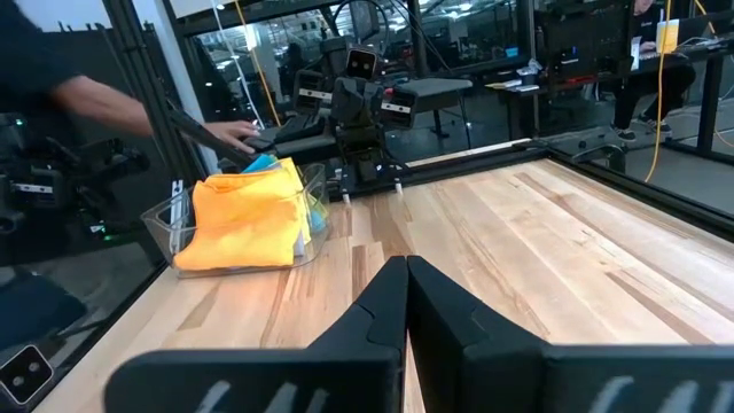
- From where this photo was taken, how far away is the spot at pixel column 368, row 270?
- 0.484 m
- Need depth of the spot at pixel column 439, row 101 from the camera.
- 1.094 m
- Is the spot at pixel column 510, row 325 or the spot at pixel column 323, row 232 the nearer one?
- the spot at pixel column 510, row 325
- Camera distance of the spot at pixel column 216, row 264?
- 0.540 m
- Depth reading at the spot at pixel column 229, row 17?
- 3.173 m
